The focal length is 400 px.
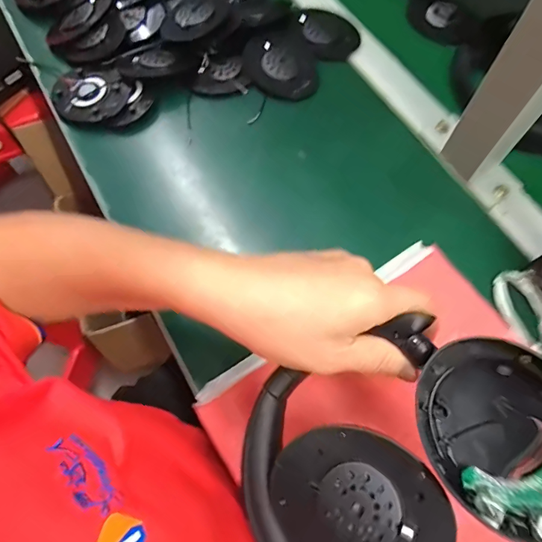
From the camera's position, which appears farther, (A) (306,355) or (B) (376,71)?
(B) (376,71)

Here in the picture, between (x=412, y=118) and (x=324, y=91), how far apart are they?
0.303ft

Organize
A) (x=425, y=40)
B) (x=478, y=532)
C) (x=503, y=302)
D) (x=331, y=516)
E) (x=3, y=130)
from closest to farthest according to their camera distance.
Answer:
(x=331, y=516) → (x=478, y=532) → (x=503, y=302) → (x=425, y=40) → (x=3, y=130)

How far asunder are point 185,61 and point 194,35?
0.084 ft

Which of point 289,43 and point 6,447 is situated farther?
point 289,43

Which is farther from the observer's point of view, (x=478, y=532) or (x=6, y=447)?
(x=478, y=532)

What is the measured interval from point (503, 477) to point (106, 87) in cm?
44.6

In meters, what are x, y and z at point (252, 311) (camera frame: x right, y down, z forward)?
(-0.010, 0.020, 0.201)

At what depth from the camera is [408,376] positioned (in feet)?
0.715

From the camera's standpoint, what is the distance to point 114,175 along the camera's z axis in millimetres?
426

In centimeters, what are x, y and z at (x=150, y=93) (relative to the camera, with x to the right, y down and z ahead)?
(-12.1, -17.8, 40.3)

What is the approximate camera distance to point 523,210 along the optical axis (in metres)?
0.363

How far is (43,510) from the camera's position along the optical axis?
0.172 m

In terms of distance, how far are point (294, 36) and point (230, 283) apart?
340 millimetres

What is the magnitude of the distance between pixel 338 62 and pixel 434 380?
351 mm

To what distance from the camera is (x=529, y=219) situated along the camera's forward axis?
36.0cm

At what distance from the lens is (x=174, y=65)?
407 millimetres

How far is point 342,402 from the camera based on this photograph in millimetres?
300

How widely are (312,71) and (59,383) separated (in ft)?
1.213

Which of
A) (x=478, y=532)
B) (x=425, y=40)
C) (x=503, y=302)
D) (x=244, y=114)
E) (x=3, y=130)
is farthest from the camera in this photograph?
(x=3, y=130)

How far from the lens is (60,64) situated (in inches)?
17.04

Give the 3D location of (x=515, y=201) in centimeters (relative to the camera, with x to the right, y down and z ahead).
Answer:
(22.3, -6.3, 36.6)

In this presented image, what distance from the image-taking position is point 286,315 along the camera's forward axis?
0.655ft
